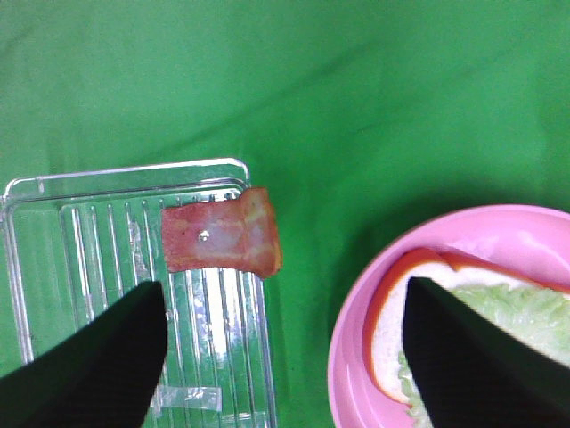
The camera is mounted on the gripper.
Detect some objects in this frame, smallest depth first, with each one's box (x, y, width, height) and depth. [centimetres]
- ham slice: [162, 187, 120, 91]; 21.8 cm
- green lettuce leaf: [399, 284, 171, 144]; 26.4 cm
- bread slice: [362, 248, 202, 155]; 26.9 cm
- pink plate: [328, 205, 242, 223]; 27.6 cm
- clear plastic container: [0, 159, 277, 269]; 28.6 cm

